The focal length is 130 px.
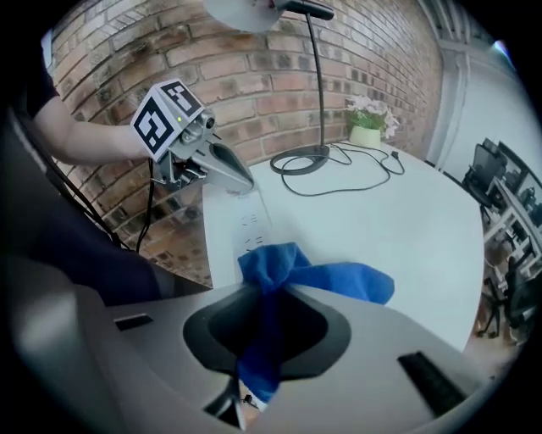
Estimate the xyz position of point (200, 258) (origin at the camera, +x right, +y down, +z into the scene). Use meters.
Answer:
(-0.325, 0.200, 0.542)

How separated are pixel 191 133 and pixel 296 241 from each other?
20.8cm

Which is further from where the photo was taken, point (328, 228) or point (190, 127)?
point (328, 228)

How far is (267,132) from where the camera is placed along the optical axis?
34.8 centimetres

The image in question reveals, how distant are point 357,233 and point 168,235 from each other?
1.838ft

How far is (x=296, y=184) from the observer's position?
0.282 m

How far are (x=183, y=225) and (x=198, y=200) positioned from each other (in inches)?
4.56

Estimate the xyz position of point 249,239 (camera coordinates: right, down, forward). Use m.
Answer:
(-0.025, 0.030, 0.158)

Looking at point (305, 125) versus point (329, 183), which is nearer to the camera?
point (329, 183)

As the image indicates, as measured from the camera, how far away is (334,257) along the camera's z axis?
15.6 cm

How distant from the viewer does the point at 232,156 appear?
7.95 inches

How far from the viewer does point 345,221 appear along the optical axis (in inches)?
7.52

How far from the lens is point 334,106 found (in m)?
0.360

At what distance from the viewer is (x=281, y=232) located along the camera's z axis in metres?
0.197

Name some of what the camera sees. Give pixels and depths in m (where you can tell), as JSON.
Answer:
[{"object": "bunched cloth", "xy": [292, 267]}, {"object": "strip", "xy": [246, 234], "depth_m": 0.165}]

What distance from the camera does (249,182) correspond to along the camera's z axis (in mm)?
204

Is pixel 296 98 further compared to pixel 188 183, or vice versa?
pixel 296 98

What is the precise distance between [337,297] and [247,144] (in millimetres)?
399
